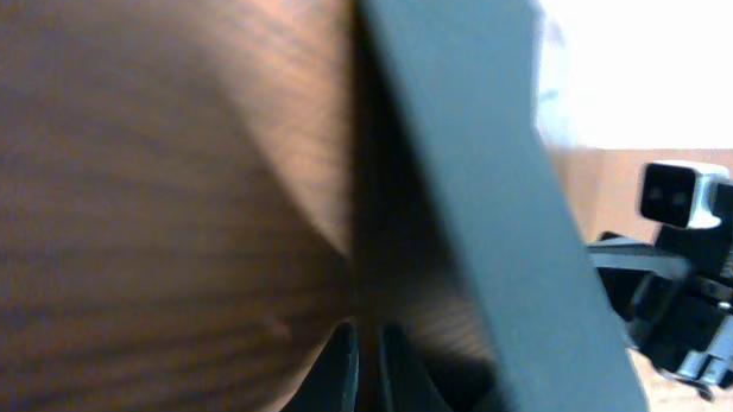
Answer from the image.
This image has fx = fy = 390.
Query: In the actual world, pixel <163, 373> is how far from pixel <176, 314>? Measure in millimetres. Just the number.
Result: 11
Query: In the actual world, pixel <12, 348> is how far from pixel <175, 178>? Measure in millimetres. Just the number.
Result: 34
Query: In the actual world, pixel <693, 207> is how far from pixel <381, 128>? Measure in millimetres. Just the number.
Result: 232
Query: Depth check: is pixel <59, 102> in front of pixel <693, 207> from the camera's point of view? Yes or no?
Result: Yes
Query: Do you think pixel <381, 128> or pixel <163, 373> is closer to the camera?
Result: pixel <163, 373>
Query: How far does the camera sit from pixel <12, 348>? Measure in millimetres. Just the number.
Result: 54
